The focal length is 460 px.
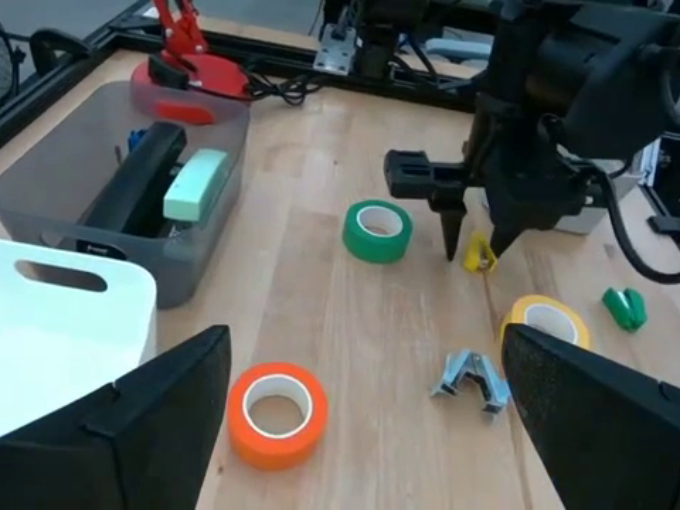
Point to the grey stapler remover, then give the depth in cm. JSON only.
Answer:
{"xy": [472, 381], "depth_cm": 34.1}

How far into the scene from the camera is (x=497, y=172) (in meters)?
0.330

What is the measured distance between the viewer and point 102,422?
6.1 centimetres

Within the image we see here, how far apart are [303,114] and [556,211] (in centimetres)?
36.6

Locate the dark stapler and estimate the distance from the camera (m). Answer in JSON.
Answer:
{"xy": [135, 179], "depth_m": 0.367}

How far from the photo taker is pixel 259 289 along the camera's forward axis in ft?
1.223

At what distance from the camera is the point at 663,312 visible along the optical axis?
43.2cm

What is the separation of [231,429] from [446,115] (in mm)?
526

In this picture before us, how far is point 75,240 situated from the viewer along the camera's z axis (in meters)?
0.292

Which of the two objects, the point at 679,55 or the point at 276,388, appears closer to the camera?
the point at 679,55

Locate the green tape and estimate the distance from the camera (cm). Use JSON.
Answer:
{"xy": [377, 231], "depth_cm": 43.1}

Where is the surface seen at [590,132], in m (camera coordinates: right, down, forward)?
(0.137, -0.067, 0.256)

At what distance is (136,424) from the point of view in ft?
0.206

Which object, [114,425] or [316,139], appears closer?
[114,425]

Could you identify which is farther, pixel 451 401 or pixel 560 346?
pixel 451 401

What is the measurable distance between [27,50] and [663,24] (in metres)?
2.823

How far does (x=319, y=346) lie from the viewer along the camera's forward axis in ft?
1.128

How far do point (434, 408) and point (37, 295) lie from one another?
276 mm

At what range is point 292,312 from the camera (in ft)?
1.190

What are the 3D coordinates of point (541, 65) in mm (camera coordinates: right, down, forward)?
(121, -113, 278)
